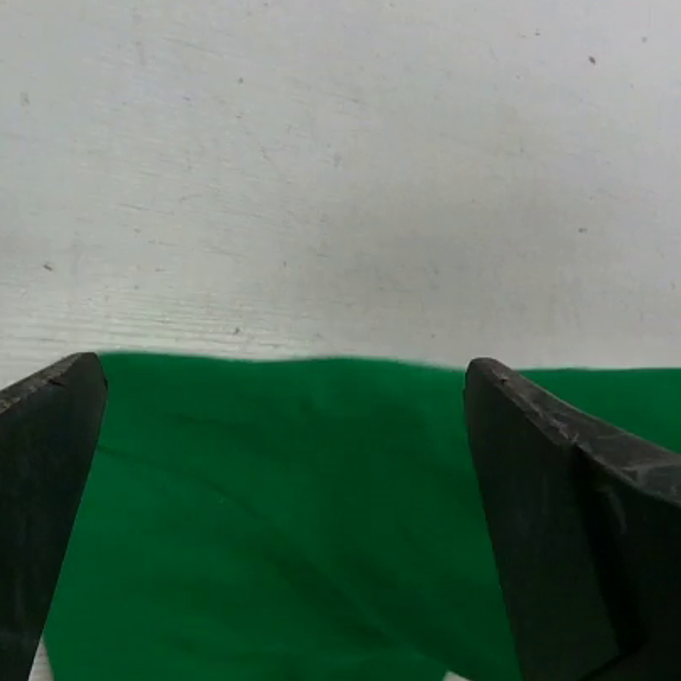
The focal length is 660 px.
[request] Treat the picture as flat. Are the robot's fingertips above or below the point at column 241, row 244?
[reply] below
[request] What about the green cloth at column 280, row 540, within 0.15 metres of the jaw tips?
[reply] no
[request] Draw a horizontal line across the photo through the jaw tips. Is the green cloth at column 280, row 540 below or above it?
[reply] below
